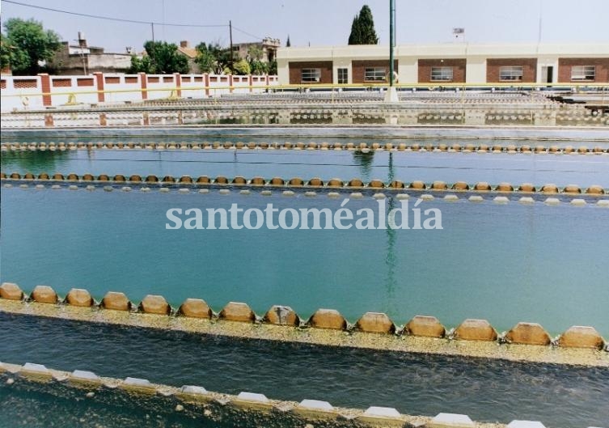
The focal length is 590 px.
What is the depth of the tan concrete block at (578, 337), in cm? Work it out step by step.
Opposite edges: (558, 339), (604, 342)
True size ≈ 30.4 cm
Size in pixels = √((604 − 558)² + (342 − 339)²) = 46 px
Depth = focal length × true size ÷ size in pixels = 590 × 30.4 ÷ 46 = 389.9 cm
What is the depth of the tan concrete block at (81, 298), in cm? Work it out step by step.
Opposite edges: (66, 297), (93, 299)
True size ≈ 22.0 cm
Size in pixels = √((93 − 66)² + (299 − 297)²) = 27 px
Depth = focal length × true size ÷ size in pixels = 590 × 22.0 ÷ 27 = 480.7 cm
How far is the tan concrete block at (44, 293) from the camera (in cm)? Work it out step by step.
Opposite edges: (30, 295), (58, 298)
True size ≈ 22.6 cm
Size in pixels = √((58 − 30)² + (298 − 295)²) = 28 px
Depth = focal length × true size ÷ size in pixels = 590 × 22.6 ÷ 28 = 476.2 cm
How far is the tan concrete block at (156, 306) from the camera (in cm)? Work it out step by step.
Opposite edges: (139, 304), (170, 308)
True size ≈ 24.1 cm
Size in pixels = √((170 − 139)² + (308 − 304)²) = 31 px
Depth = focal length × true size ÷ size in pixels = 590 × 24.1 ÷ 31 = 458.7 cm
